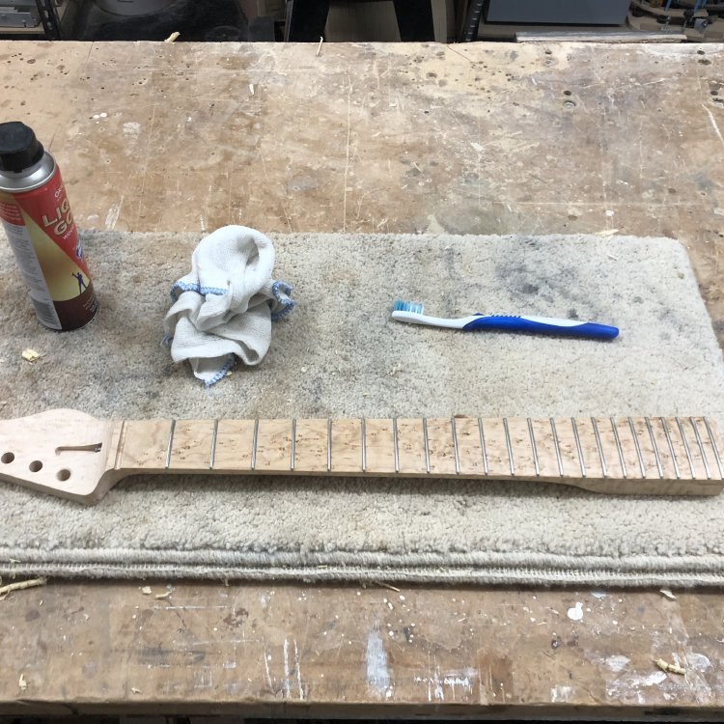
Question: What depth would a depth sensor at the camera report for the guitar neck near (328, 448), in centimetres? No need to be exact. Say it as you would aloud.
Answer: Seventy centimetres

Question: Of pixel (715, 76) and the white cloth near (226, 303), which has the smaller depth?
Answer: The white cloth near (226, 303)

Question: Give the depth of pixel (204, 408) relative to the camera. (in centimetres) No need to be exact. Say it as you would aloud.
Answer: Seventy-five centimetres

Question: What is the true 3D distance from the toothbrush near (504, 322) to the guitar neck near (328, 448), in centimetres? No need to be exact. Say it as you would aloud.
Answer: Twenty-one centimetres

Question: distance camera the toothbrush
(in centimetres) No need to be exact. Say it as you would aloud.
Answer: Eighty centimetres

